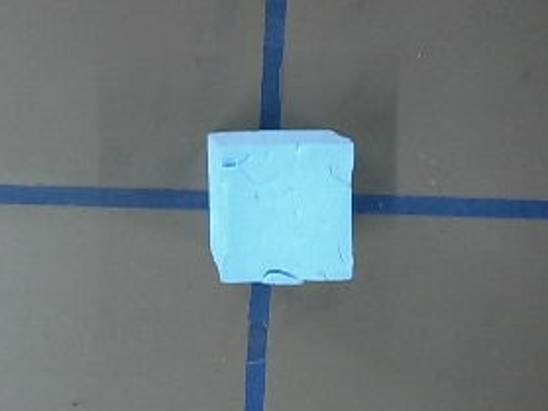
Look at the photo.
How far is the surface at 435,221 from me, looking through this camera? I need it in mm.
469 mm
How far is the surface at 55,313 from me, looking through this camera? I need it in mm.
453 mm
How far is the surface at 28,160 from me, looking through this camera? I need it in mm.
438 mm
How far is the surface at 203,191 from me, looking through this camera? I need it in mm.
451 mm
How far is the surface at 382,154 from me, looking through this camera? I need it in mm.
459 mm
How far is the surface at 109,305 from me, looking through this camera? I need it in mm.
456 mm
